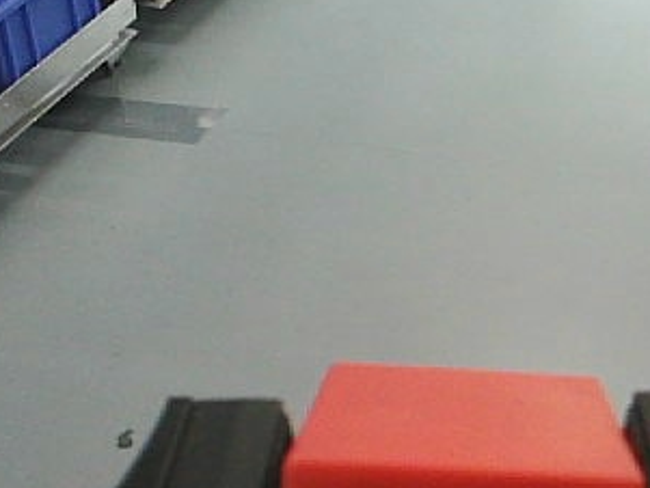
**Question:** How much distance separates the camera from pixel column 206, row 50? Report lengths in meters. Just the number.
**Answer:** 2.51

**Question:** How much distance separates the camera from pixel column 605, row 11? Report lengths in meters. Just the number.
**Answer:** 2.29

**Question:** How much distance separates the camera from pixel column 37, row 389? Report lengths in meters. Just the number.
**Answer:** 1.71

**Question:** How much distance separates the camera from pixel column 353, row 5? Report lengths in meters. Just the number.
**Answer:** 2.56

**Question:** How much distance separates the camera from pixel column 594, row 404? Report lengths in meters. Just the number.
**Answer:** 0.11

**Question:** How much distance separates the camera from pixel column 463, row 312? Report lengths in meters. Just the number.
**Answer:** 1.63

